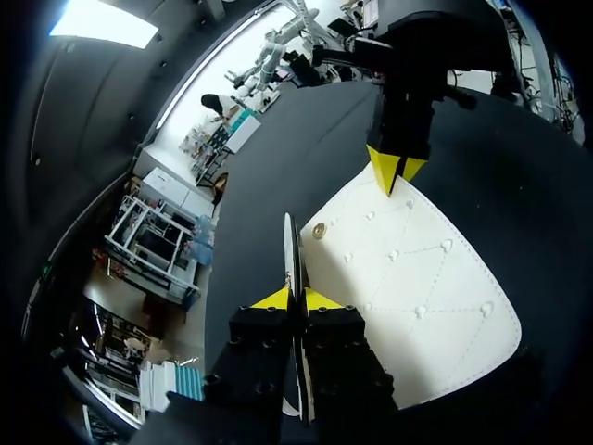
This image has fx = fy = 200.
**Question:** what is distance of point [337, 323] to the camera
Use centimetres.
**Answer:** 7.2 cm

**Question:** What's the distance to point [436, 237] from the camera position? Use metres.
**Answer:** 0.101 m

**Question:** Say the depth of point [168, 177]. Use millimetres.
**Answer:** 4374 mm

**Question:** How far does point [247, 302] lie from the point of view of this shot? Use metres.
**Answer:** 0.317 m

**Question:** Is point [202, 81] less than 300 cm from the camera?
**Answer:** no

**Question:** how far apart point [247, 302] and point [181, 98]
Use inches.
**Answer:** 235.0 in

